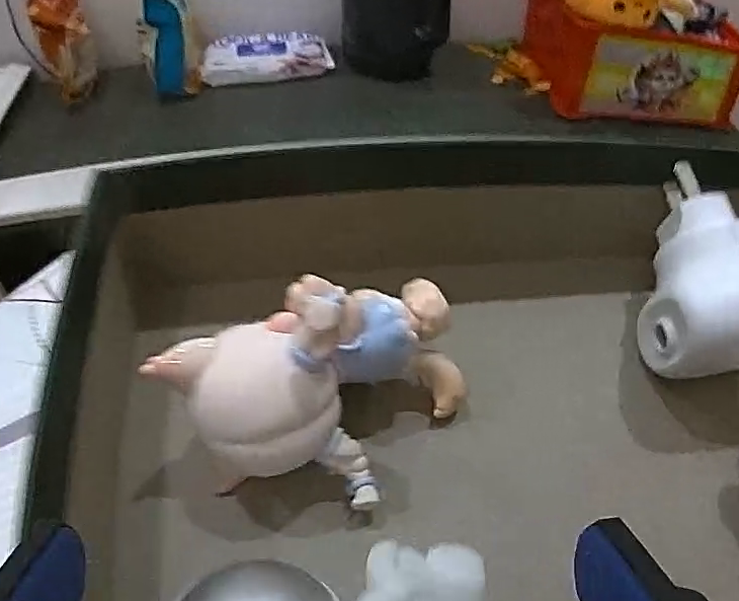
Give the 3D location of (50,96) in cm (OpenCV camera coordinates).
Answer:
(-50.2, -33.6, 86.7)

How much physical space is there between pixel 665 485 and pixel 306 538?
11.1cm

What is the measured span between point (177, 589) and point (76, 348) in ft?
0.23

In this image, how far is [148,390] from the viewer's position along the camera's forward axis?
18.6 cm

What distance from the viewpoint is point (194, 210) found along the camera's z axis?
0.623ft

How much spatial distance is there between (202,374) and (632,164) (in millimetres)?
155

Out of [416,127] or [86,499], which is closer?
[86,499]

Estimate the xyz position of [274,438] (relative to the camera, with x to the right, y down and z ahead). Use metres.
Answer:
(-0.023, 0.033, 0.147)

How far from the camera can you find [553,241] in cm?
21.4

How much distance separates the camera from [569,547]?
160mm

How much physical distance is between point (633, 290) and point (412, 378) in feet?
0.33

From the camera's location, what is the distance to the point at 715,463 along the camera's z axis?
0.18 m

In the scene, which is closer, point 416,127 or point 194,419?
point 194,419

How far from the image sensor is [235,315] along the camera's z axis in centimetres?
20.6

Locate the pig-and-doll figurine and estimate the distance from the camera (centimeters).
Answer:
(310,382), 14.8 centimeters

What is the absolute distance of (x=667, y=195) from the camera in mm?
200

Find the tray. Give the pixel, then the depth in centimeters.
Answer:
(57, 331), 13.8 centimeters

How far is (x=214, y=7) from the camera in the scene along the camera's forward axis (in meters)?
0.90

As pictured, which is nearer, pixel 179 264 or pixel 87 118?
pixel 179 264
